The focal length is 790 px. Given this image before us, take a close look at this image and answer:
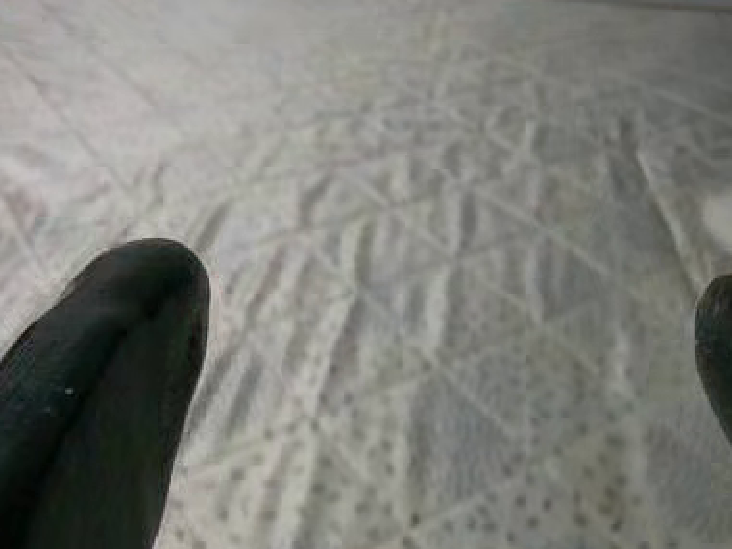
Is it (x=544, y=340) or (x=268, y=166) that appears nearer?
(x=544, y=340)

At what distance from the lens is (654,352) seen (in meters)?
0.571

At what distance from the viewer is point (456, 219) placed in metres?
0.708

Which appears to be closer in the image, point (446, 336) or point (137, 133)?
point (446, 336)

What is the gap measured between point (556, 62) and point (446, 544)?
0.772 meters

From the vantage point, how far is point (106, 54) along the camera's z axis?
3.289 feet

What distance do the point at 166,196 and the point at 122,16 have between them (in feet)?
1.747

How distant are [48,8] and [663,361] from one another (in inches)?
39.45

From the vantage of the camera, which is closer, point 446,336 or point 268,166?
point 446,336

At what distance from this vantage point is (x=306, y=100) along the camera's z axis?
2.970 feet

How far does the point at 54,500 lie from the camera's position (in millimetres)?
64

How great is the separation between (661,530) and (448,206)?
363mm

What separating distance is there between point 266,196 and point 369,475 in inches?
13.13

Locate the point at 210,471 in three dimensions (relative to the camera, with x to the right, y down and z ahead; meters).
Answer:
(-0.092, 0.117, 0.472)

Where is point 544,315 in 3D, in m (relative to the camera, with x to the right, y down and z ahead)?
(0.140, 0.032, 0.599)

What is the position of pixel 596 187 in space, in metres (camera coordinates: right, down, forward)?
(0.233, -0.088, 0.767)

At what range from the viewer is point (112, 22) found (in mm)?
1104

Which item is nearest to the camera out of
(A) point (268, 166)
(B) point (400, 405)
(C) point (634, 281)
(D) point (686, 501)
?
(D) point (686, 501)

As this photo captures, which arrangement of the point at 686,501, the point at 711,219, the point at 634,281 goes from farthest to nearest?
the point at 634,281, the point at 711,219, the point at 686,501

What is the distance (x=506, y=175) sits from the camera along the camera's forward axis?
77.8 cm

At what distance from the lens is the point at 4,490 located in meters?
0.060

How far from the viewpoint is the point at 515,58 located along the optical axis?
3.420 ft

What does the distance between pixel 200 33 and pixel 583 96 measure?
1.734ft
